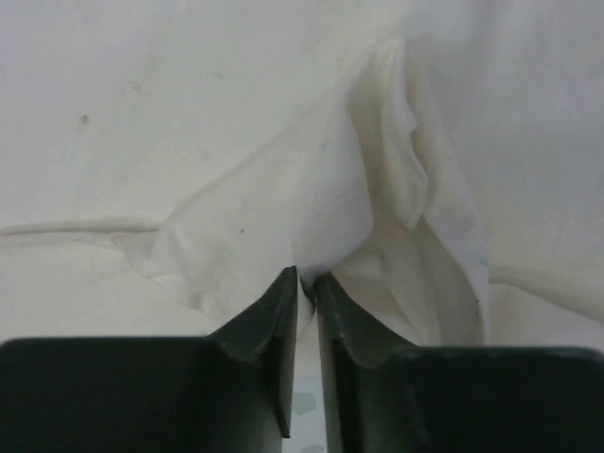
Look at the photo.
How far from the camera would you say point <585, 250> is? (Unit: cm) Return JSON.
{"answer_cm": 14.8}
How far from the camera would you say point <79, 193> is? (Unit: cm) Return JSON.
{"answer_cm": 20.7}
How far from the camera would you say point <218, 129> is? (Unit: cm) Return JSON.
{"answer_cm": 17.3}
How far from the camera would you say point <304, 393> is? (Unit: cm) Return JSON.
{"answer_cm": 21.0}
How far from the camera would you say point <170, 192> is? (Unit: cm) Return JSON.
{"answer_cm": 19.1}
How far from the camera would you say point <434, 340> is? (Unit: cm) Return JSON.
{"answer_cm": 17.4}
